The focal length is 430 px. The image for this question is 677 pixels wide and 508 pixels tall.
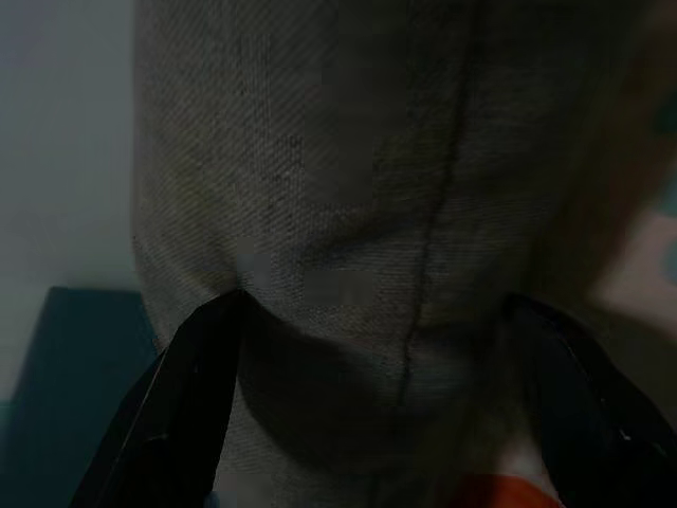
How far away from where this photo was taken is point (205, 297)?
104mm

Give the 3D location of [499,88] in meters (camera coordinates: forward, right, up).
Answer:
(0.062, 0.024, 0.024)

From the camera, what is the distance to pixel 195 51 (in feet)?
0.217

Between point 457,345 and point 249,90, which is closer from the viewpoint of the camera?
point 249,90

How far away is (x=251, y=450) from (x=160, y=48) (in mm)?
99

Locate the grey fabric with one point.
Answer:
(349, 191)

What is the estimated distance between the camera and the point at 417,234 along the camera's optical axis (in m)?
0.075

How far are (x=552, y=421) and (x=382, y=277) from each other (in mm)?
47

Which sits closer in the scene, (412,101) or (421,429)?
(412,101)

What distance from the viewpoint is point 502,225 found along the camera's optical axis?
0.263 ft

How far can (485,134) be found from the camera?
0.066 m

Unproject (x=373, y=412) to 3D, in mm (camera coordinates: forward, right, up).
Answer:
(106, 9, -40)

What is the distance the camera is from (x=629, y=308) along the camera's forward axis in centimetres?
11.5

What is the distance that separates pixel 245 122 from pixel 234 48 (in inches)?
0.42

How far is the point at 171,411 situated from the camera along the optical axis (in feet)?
0.229

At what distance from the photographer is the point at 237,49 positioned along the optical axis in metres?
0.062

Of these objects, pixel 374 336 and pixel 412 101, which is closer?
pixel 412 101
